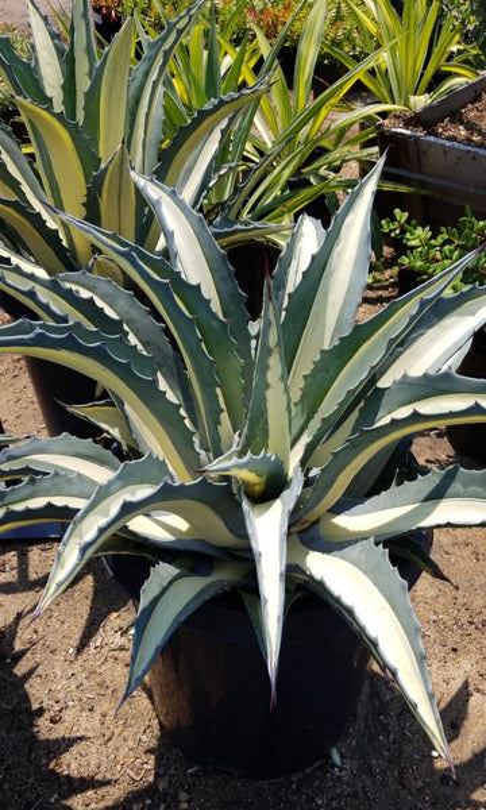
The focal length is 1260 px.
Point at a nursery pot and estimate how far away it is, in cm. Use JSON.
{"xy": [239, 683], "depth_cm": 161.8}
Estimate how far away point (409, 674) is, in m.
1.311
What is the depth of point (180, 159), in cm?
203.8
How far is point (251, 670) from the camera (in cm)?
159.4
